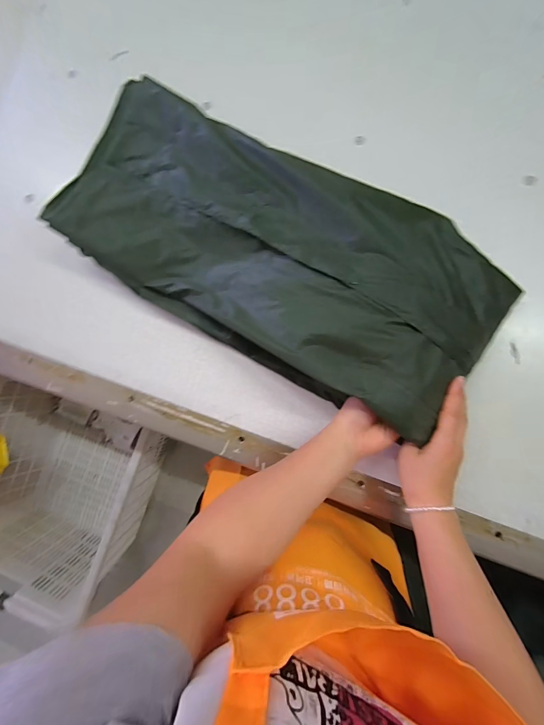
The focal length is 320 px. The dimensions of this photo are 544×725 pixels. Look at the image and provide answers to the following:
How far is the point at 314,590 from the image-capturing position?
1.071 ft

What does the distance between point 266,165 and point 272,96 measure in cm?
33.7

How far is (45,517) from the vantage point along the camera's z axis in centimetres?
126.3

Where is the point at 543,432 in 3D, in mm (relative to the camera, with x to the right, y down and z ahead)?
(364, 94, 427)

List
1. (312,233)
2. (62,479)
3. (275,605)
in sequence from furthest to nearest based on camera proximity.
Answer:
(62,479) > (312,233) > (275,605)

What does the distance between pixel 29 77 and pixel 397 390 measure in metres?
0.74

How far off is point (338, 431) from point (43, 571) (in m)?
1.27

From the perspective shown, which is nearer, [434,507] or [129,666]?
[129,666]

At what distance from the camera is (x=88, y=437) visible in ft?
4.29

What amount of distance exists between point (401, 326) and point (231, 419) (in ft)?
0.87

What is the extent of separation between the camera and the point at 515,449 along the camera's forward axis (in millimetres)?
430

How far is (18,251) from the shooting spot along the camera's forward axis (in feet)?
1.71

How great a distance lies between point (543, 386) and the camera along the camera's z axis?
1.437 feet

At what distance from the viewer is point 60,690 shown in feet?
0.47

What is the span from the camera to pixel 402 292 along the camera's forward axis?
350mm

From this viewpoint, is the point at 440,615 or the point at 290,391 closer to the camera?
the point at 440,615

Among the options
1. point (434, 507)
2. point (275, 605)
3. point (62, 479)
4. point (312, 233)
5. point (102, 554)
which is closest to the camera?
point (275, 605)

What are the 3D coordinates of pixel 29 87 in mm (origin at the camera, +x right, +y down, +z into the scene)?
(-392, -445, 516)

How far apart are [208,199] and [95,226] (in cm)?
15.6

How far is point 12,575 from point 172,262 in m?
1.23

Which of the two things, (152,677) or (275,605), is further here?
(275,605)

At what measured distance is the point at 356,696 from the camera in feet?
0.63

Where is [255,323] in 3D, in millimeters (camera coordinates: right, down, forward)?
(-21, -48, 392)
